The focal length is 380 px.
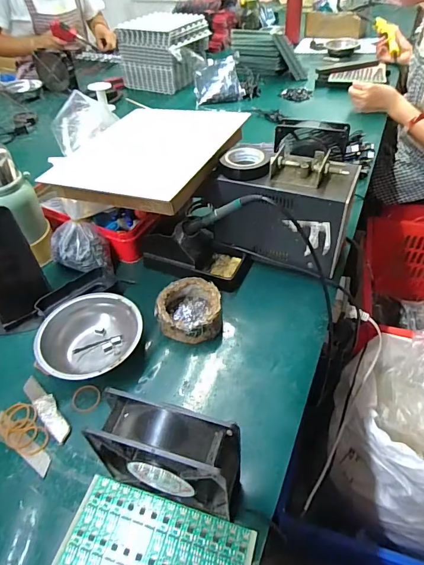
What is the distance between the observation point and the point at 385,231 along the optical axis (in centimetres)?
123.4

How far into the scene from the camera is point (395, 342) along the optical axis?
84.9 centimetres

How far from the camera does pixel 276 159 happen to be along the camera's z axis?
50.5 cm

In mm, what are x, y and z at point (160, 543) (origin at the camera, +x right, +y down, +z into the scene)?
(-46, 232, 335)

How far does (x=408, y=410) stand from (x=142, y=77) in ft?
3.955

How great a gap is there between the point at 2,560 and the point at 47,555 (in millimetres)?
42

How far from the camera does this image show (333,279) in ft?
1.820

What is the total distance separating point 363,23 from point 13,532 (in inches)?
76.92

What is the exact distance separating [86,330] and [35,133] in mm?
749

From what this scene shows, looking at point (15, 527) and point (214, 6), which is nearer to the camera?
point (15, 527)

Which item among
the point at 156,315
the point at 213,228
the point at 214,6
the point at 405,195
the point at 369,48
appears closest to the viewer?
the point at 156,315

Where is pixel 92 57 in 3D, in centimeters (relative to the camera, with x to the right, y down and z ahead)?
(-48.1, -90.1, 151.7)

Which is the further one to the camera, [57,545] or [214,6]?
[214,6]

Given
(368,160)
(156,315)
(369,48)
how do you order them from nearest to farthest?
(156,315) → (368,160) → (369,48)

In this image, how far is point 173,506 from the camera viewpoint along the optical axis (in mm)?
354

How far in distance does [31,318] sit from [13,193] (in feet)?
0.581

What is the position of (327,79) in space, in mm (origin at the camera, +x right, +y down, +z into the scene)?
(362, -637, 1188)

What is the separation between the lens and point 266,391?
445 millimetres

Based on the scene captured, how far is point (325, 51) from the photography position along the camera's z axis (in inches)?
56.63

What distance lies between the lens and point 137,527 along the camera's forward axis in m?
0.344

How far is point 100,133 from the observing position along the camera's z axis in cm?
67.9

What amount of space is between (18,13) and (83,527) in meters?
1.834
